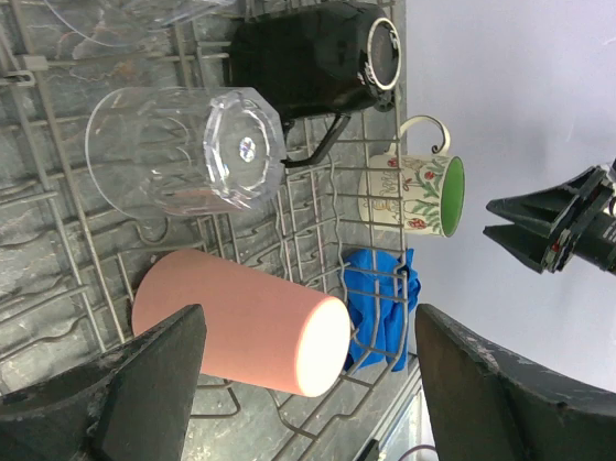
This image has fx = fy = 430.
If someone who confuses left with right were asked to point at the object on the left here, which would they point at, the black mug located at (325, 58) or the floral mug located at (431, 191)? the floral mug
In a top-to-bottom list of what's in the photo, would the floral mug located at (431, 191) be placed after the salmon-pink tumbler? no
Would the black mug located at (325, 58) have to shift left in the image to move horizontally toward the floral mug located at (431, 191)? no
